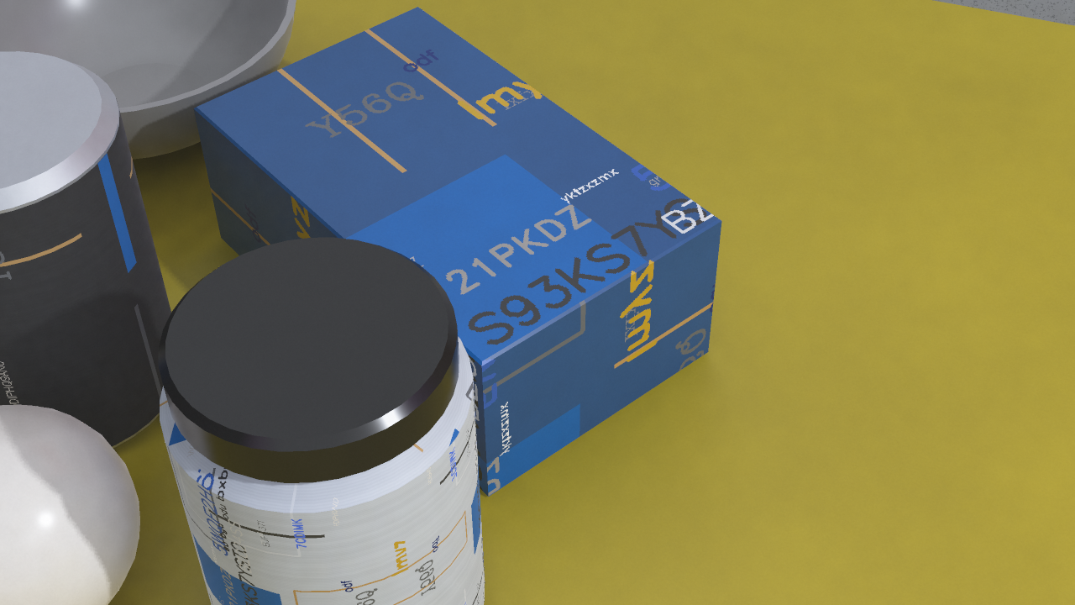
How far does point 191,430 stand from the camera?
334mm

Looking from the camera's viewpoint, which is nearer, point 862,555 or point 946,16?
point 862,555

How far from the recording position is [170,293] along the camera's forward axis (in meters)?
0.520

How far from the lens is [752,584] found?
0.431m

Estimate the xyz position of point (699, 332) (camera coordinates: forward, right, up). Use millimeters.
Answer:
(485, 53, -10)

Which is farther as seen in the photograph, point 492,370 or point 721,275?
point 721,275

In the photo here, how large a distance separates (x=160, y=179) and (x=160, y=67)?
69mm

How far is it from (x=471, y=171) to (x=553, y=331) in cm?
7.2

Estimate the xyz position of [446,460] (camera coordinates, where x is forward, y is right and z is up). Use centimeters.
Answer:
(35.0, -2.2, -3.7)

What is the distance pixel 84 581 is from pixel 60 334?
0.252 feet

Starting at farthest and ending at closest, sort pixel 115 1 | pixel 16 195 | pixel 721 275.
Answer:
1. pixel 115 1
2. pixel 721 275
3. pixel 16 195

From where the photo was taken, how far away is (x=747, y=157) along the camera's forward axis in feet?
1.877

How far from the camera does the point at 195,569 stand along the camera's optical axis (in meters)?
0.436

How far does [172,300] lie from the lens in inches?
20.39

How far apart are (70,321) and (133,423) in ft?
0.172

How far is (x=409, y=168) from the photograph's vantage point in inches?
18.67

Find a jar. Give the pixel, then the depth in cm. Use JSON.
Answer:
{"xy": [324, 429], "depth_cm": 32.6}

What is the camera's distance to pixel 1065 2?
82.6 centimetres
